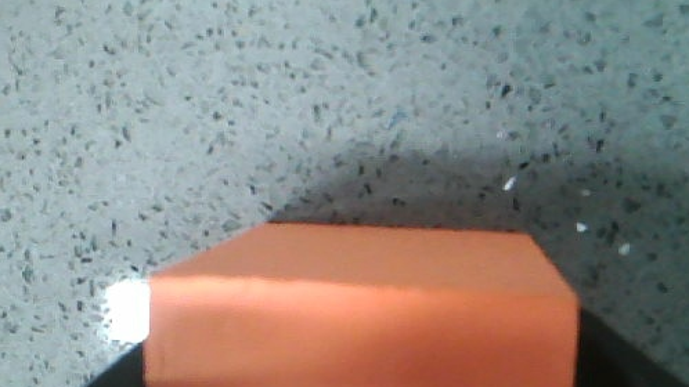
[request] Fingertips to the orange cube, what's the distance? No need to be exact.
[reply] It measures 1 in.
